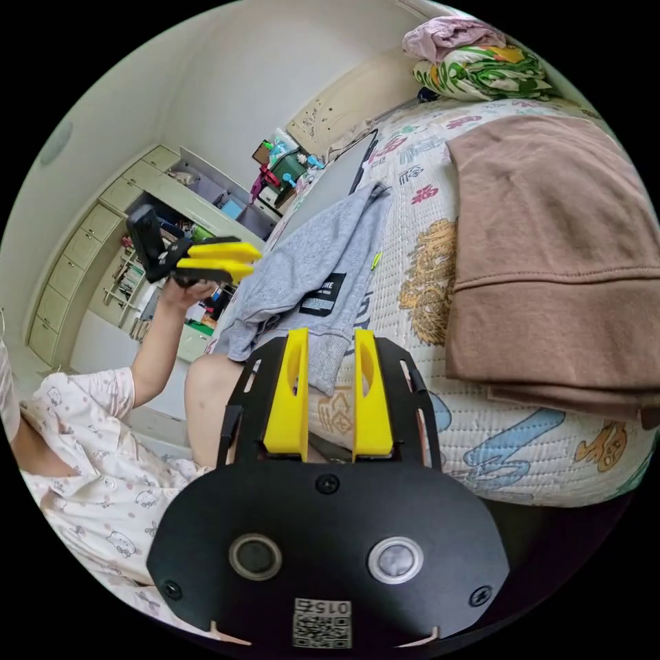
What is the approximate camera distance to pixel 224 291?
4.08 metres

